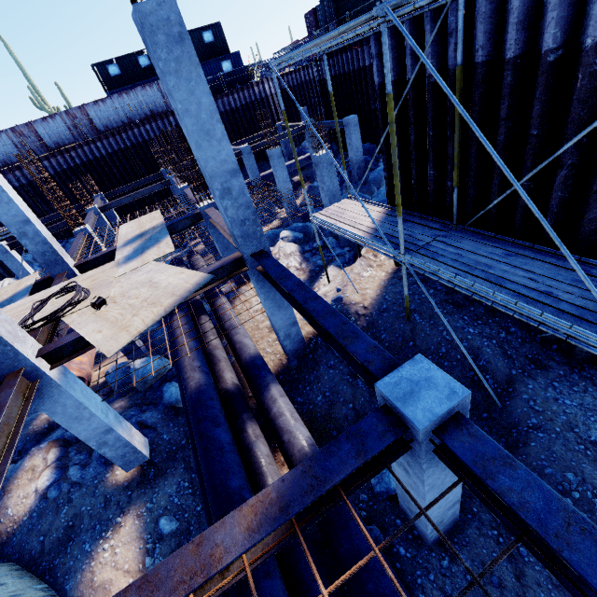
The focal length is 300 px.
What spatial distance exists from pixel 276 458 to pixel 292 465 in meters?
2.09

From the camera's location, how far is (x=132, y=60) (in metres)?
27.8

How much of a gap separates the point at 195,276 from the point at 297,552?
5.17m

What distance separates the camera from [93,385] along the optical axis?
39.2 ft

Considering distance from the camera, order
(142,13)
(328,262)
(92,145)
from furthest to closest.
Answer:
1. (92,145)
2. (328,262)
3. (142,13)

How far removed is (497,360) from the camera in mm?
6094

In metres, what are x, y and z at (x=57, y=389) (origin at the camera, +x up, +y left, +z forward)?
(-1.81, 4.80, 5.94)

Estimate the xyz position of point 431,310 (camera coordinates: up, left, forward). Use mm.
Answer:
(-283, -3229, 7250)

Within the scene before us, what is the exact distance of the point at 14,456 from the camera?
9203 millimetres

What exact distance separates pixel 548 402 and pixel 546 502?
4371 mm

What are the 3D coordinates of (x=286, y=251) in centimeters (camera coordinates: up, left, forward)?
(221, 55, 1402)

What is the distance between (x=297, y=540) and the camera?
4.57 metres

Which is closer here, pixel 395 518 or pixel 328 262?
pixel 395 518

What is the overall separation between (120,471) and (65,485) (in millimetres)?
1327

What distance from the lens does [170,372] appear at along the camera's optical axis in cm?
1070

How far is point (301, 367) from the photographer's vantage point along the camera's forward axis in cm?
849

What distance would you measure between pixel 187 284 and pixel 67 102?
37.3 meters

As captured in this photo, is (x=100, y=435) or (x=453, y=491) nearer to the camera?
(x=453, y=491)

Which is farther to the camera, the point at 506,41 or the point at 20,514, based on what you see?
the point at 20,514

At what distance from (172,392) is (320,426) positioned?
5155 millimetres

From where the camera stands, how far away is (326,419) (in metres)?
7.27

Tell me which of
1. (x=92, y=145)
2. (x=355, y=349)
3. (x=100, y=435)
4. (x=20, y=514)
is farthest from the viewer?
(x=92, y=145)

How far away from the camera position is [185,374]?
23.5 ft
